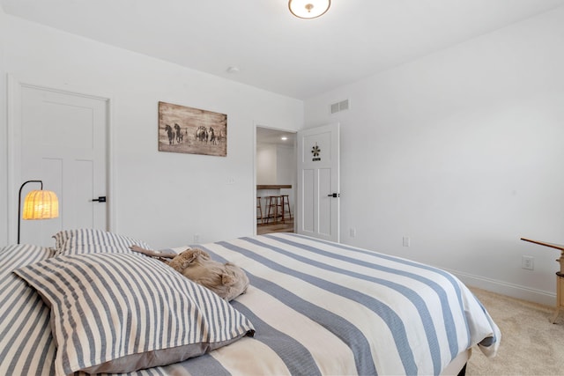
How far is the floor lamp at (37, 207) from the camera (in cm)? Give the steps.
Endpoints: (22, 183), (20, 243)
True size ≈ 36.4 cm
Size in the image = sqrt((22 - 20)^2 + (243 - 183)^2) = 60 px
Focal length ≈ 260 px
Distance = focal length * true size / size in the image = 260 * 36.4 / 60 = 157.7 cm
